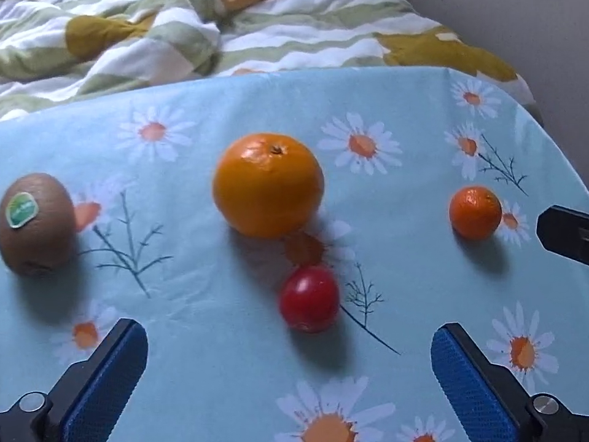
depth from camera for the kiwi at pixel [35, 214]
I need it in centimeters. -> Its depth is about 15.9 cm.
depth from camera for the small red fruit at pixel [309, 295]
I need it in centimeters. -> Its depth is about 17.4 cm.
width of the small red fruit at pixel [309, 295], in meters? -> 0.029 m, roughly.
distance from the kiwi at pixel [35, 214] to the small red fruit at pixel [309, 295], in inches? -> roughly 5.6 in
